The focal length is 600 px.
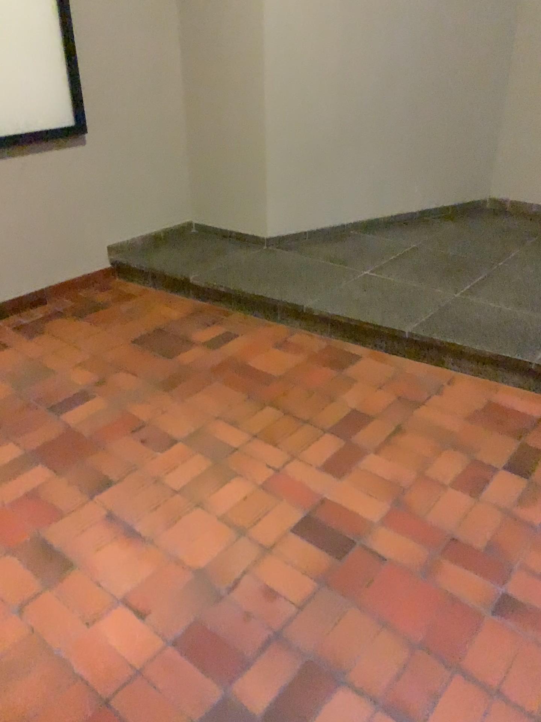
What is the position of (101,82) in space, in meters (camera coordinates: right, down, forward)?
(-0.93, -1.50, 3.31)

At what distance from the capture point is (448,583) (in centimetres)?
171

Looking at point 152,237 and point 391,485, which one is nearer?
point 391,485

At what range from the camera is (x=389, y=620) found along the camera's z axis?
161 cm

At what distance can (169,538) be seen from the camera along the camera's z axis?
1873 millimetres

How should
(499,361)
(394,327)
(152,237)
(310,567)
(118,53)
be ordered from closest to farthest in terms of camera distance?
1. (310,567)
2. (499,361)
3. (394,327)
4. (118,53)
5. (152,237)

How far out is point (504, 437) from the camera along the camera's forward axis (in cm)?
232

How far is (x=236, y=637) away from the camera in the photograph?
1.57 m

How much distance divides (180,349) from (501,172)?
114 inches

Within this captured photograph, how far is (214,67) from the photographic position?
11.7ft

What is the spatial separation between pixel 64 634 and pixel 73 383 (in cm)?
130

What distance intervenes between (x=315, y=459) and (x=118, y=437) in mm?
775

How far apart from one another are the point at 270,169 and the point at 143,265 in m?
0.97

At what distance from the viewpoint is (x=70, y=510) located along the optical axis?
1.99 m

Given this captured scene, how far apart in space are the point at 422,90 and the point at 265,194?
4.16 ft

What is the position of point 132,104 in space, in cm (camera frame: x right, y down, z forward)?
(-80, -146, 351)

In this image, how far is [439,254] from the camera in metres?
3.65

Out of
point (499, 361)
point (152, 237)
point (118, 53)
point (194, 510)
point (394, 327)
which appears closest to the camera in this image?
point (194, 510)

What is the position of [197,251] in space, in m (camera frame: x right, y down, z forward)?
(-0.45, -0.64, 3.76)

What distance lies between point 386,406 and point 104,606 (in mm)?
1356

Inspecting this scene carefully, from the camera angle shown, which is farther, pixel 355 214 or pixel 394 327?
pixel 355 214

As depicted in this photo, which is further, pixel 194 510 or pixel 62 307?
pixel 62 307

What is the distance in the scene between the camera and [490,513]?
6.40ft
